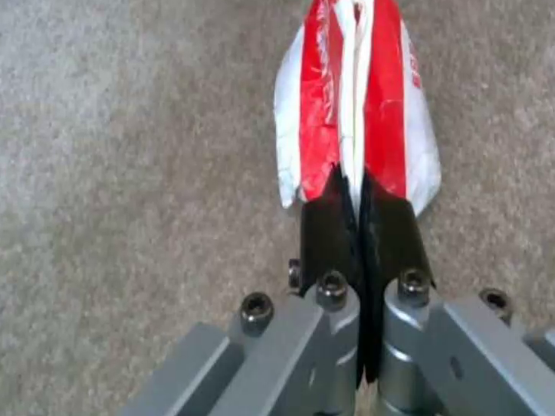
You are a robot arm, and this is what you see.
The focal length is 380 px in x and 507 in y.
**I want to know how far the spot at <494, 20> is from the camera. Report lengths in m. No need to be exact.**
About 0.21 metres

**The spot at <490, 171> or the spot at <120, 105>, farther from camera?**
The spot at <120, 105>

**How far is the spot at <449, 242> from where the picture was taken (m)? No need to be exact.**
About 0.17 metres

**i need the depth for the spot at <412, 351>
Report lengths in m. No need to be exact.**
About 0.09 metres

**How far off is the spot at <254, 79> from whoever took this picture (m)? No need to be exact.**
About 0.24 metres

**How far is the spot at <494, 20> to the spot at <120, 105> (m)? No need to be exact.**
About 0.24 metres

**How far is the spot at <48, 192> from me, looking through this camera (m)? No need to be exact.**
About 0.25 metres

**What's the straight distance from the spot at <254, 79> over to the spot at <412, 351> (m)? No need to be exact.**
About 0.18 metres

